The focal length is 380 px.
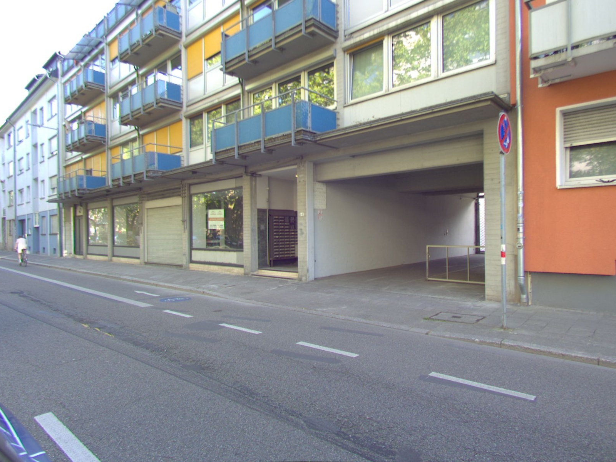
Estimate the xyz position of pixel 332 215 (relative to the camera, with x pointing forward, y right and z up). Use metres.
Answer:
(11.89, 0.77, 0.47)

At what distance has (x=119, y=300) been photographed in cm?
948

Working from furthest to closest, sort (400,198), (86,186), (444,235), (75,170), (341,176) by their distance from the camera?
(75,170), (86,186), (444,235), (400,198), (341,176)

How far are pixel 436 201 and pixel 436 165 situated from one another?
8.99m

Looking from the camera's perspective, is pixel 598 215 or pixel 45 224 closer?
pixel 598 215

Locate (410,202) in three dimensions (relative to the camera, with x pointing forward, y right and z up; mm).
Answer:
(15625, 4200, 1135)

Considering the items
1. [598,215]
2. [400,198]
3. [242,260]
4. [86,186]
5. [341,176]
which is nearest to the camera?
[598,215]

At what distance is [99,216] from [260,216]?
636 inches

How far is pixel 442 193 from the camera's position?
52.8 feet

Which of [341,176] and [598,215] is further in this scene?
[341,176]

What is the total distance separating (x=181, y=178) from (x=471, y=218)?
584 inches

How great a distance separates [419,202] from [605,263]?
10.1 meters

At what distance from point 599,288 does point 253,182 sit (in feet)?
31.4

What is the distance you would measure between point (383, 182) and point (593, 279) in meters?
8.36

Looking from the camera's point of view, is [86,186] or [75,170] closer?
[86,186]

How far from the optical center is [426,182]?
45.5 feet

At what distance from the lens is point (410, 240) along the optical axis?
1560 cm

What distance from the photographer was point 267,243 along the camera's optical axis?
1306 centimetres

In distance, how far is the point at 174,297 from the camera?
1001cm

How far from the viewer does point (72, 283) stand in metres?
13.2

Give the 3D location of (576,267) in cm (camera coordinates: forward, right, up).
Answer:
(641, 451, -60)

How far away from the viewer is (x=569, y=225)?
255 inches

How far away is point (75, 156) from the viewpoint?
24791 millimetres
